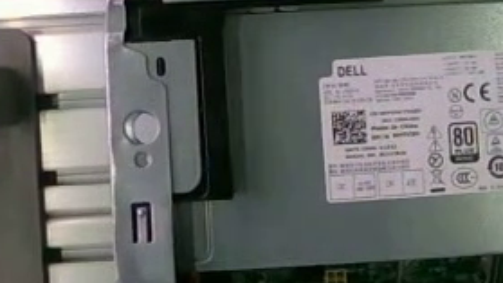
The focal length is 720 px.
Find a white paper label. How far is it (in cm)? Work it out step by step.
Position in the image: (426, 123)
Opposite edges: (445, 54), (455, 193)
Apparent span = sqrt((455 - 445)^2 + (193 - 54)^2) = 139 px
Actual span ≈ 4.2 cm
Distance from the camera = focal length * actual span / apparent span = 720 * 4.2 / 139 = 21.8 cm
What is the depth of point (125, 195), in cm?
20.0
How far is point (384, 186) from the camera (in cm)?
21.4
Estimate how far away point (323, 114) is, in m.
0.214
